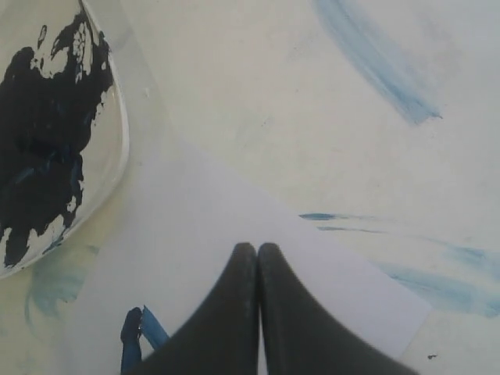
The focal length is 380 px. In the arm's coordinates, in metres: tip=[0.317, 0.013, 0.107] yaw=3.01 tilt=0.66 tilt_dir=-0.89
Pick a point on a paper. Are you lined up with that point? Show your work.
Paper: pixel (190, 210)
Going straight down, the gripper lands at: (337, 249)
Offset right in the image ≈ -0.097 m
Offset up in the image ≈ 0.017 m
Image right, in the arm's axes = (cos(yaw), sin(yaw)) = (cos(3.01), sin(3.01)) = (-0.991, 0.131)
Image up, in the arm's axes = (-sin(yaw), cos(yaw)) = (-0.131, -0.991)
Move = offset right * image right + offset up * image up = -0.097 * (-0.991, 0.131) + 0.017 * (-0.131, -0.991) = (0.094, -0.030) m
New position = tip + move = (0.317, 0.013) + (0.094, -0.030) = (0.411, -0.017) m
Length of the move = sqrt(0.094^2 + (-0.030)^2) = 0.099 m
Lined up (within 0.02 m)? 0.099 >= 0.02, so no
